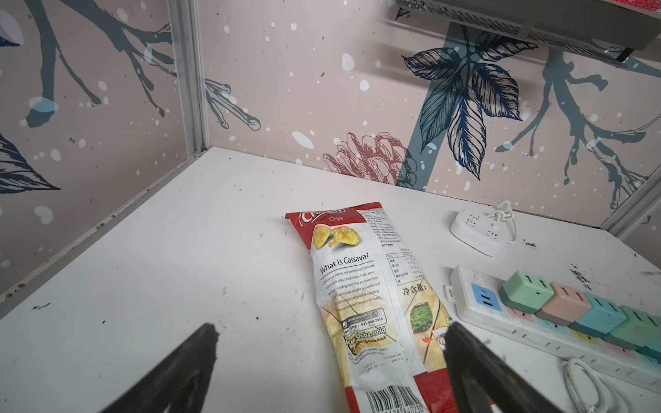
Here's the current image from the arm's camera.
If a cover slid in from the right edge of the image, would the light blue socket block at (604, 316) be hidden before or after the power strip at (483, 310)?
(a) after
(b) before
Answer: b
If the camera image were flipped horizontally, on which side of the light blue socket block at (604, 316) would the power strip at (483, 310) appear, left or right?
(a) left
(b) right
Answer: b
